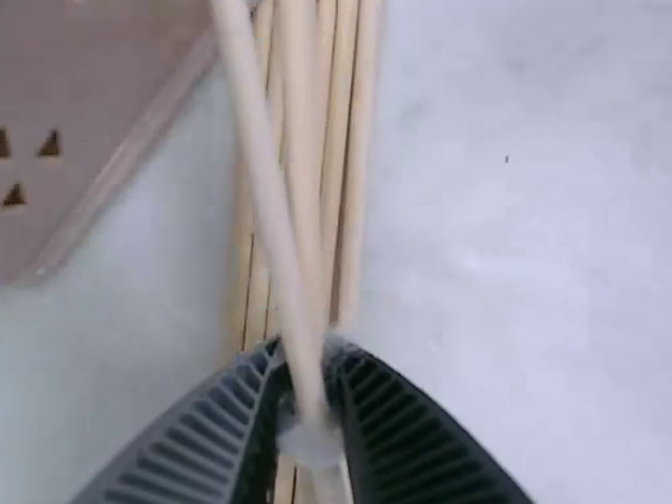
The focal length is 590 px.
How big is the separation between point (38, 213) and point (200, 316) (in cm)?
5.4

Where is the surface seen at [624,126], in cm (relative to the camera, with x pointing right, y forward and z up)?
(7.5, 15.3, 3.3)

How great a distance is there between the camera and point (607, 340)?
6.42 inches

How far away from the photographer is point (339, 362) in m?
0.123

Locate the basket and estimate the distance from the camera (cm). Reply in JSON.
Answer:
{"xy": [52, 78], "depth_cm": 11.6}

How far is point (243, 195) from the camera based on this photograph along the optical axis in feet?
0.561

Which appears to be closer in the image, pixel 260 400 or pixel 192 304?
pixel 260 400

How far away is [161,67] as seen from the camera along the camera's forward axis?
14.8cm

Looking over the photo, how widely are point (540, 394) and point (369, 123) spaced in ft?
0.298

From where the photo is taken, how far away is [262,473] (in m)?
0.099

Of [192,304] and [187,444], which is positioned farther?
[192,304]

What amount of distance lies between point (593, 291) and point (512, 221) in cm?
2.9

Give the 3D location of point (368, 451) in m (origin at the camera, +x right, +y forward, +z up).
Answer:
(0.005, 0.098, -0.033)

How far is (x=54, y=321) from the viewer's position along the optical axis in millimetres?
190

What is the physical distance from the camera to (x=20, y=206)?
0.468 ft

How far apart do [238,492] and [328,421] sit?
0.121 feet

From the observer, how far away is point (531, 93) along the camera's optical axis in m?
0.155
